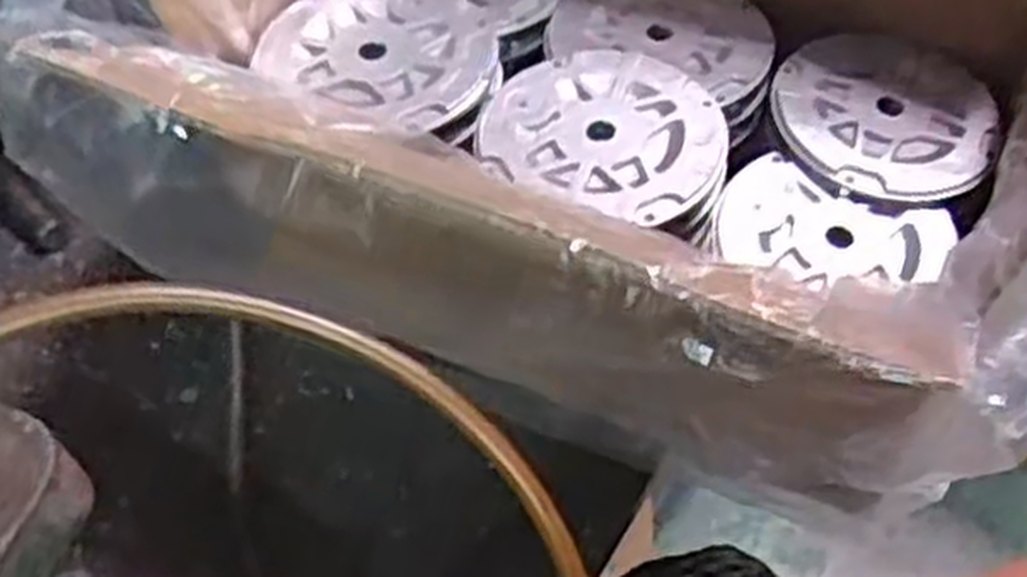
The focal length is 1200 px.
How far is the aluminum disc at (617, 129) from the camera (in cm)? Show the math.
Opposite edges: (495, 92), (726, 175)
Real size ≈ 13.9 cm
Apparent size = √((726 − 495)² + (175 − 92)²) = 245 px
Depth = focal length × real size / apparent size = 1200 × 13.9 / 245 = 68.1 cm
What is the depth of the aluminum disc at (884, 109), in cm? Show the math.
Opposite edges: (773, 120), (1000, 120)
Real size ≈ 13.5 cm
Apparent size = 1000 − 773 = 227 px
Depth = focal length × real size / apparent size = 1200 × 13.5 / 227 = 71.4 cm
